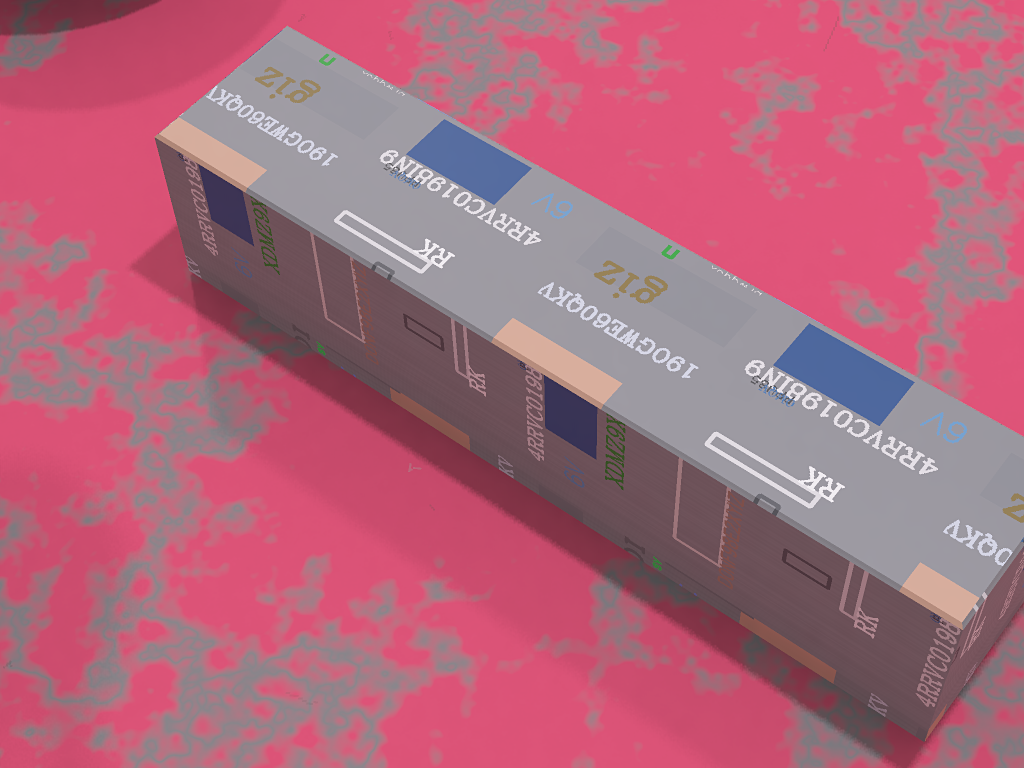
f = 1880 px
- camera-to-box near column 612, row 373 distance: 365 mm
- the spot at pixel column 608, row 219 depth from viewpoint: 388 mm
- the spot at pixel column 574, row 354 distance from viewpoint: 368 mm
- the spot at pixel column 712, row 726 distance from viewpoint: 372 mm
- further back: the spot at pixel column 790, row 522 or the spot at pixel column 269, row 49: The spot at pixel column 269, row 49
- camera depth of the spot at pixel column 252, row 650: 385 mm
- direct distance the spot at pixel column 223, row 229–the box near column 612, row 373: 103 mm
- camera depth of the spot at pixel column 223, row 229: 416 mm
